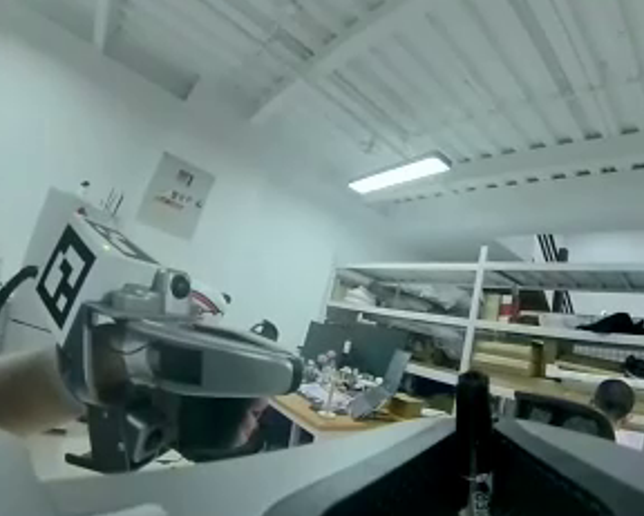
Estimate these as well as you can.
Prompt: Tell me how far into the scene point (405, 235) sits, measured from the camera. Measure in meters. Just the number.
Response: 3.786

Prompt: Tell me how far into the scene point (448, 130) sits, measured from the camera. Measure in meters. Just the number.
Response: 2.414

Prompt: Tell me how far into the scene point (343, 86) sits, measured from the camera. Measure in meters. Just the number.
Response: 2.394

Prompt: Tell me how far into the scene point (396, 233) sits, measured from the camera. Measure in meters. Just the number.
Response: 3.900

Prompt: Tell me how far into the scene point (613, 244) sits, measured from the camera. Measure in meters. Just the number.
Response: 3.144

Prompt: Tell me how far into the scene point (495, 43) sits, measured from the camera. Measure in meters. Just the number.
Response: 1.491

